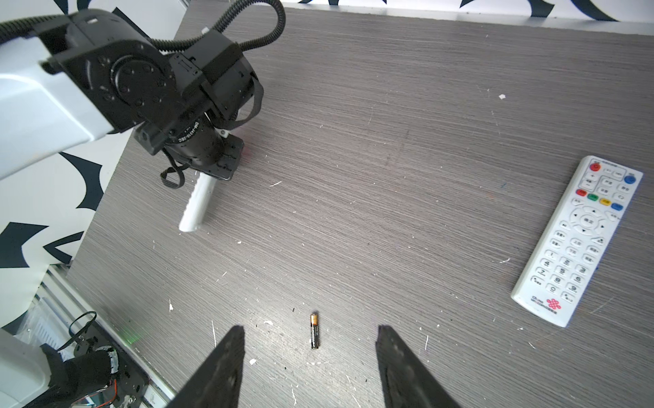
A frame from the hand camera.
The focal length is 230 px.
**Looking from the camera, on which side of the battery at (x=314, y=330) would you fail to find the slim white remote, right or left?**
left

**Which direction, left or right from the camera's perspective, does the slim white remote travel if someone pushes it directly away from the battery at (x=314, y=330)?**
right

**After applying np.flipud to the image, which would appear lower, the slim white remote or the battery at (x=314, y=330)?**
the slim white remote

